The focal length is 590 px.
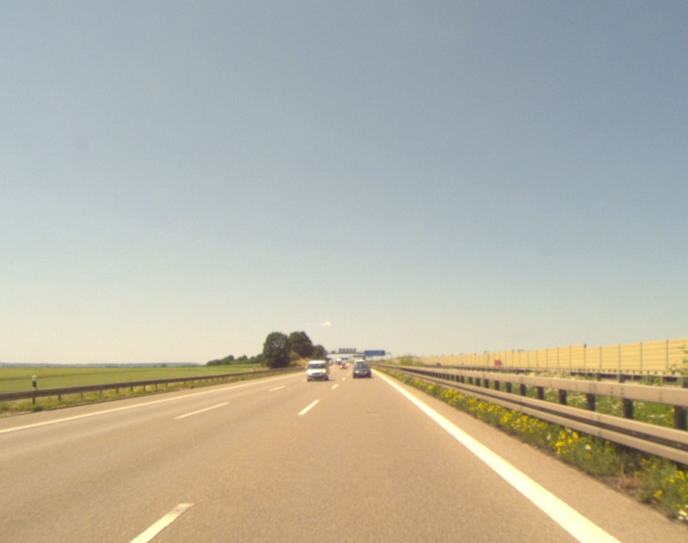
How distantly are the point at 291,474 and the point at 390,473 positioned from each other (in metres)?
1.48

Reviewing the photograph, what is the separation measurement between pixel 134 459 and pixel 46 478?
180cm

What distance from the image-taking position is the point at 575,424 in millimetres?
8228

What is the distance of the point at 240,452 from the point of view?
10.8 m

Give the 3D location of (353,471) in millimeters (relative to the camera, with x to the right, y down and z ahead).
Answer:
(153, 3050, 8569)

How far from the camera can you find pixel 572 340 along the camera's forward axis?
7729cm

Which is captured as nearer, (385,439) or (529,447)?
(529,447)

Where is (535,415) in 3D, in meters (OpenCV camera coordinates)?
(3.52, 2.66, 10.38)

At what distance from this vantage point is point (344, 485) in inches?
299

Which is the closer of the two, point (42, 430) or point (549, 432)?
point (549, 432)

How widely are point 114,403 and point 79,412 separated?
4654 mm

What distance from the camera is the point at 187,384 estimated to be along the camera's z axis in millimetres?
43050

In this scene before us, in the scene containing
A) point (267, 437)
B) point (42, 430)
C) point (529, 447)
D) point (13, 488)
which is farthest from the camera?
point (42, 430)

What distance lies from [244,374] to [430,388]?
138 feet

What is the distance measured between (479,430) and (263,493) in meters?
6.86

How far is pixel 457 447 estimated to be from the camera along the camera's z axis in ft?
34.4

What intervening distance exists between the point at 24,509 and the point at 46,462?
12.7 ft

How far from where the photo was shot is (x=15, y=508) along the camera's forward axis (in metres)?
6.97

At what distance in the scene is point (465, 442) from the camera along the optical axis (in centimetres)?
1098

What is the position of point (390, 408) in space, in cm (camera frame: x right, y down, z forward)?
(156, 458, 1898)

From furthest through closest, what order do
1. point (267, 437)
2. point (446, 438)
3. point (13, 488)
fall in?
point (267, 437), point (446, 438), point (13, 488)

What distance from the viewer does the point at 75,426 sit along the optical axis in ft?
55.3
